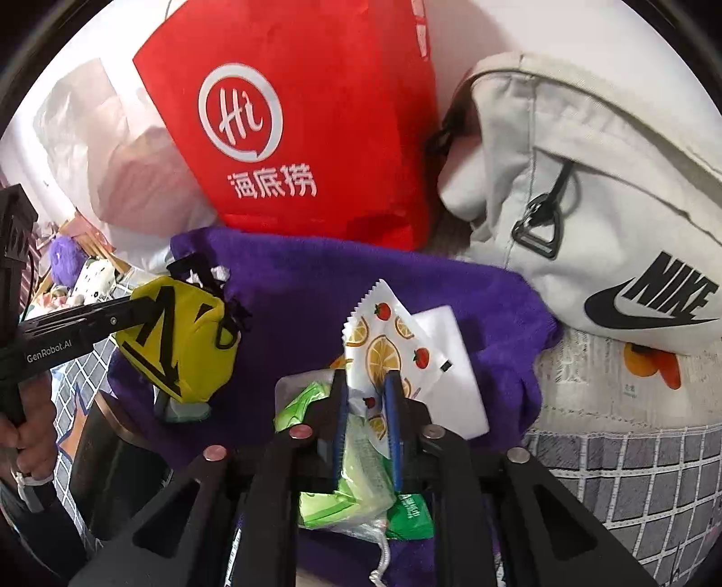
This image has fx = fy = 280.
Operator: Estimate the camera's range to the white Nike bag near (587, 203).
Robot: Looks like 0.113 m.
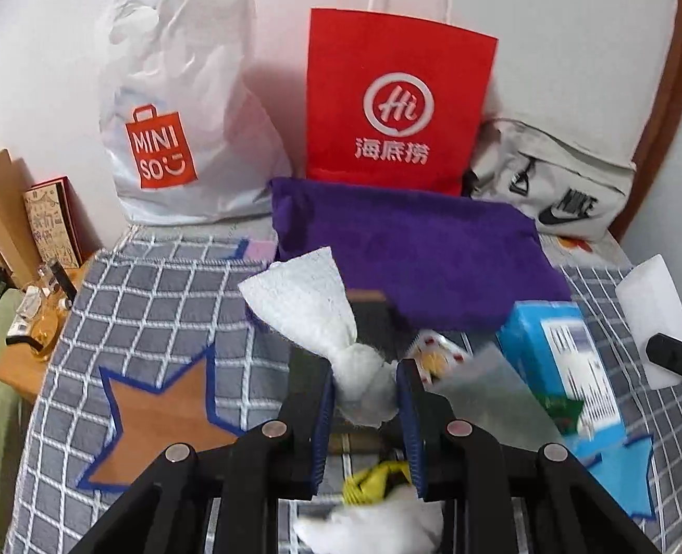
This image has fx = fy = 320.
Operator: Estimate the camera's range to the checked bed cover near (162, 300).
Robot: Looks like 0.314 m.
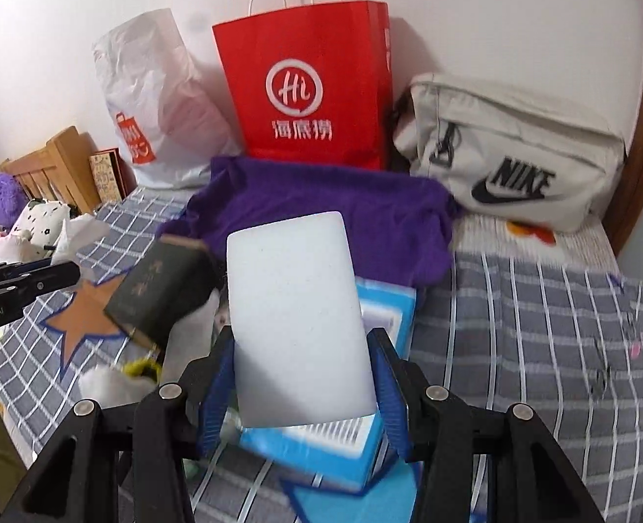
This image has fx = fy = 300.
Operator: Estimate the camera's range to the purple towel near (388, 229).
Robot: Looks like 0.369 m.
